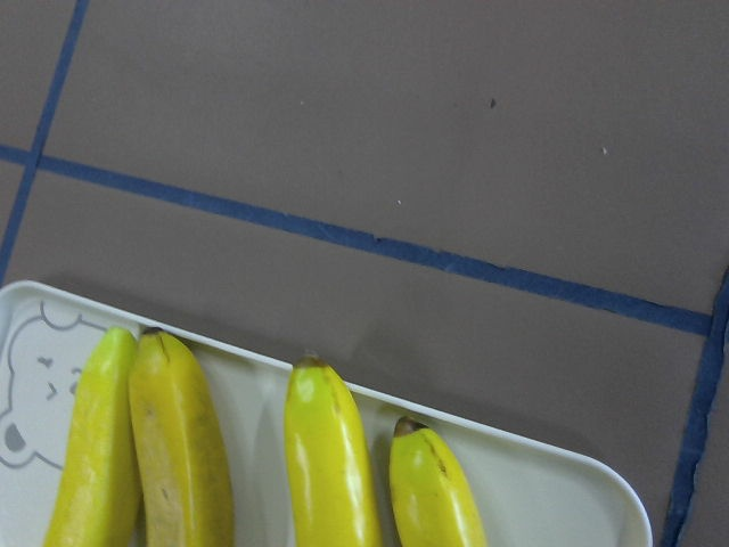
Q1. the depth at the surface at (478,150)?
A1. 0.276 m.

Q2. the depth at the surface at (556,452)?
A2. 0.242 m.

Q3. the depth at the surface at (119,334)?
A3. 0.291 m.

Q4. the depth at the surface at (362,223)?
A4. 0.286 m.

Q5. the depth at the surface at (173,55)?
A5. 0.328 m.

